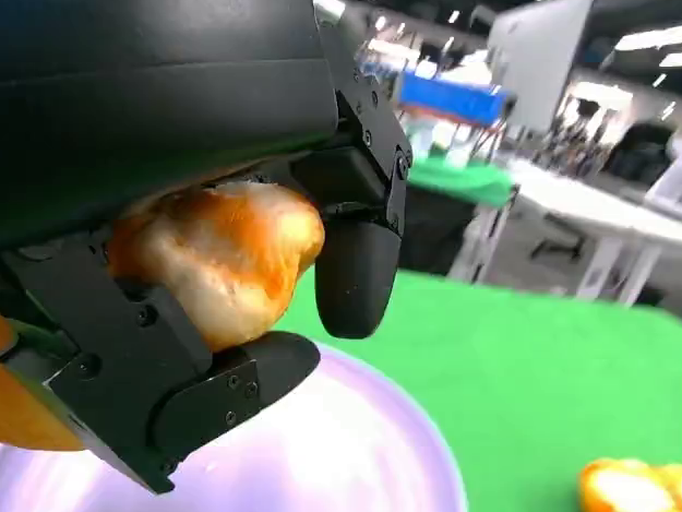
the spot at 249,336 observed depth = 9.4 cm
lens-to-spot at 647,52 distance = 387.1 cm
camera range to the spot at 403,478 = 21.8 cm
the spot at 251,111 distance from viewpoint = 7.1 cm
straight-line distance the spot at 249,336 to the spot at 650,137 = 321.1 cm
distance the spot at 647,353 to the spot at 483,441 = 29.2 cm
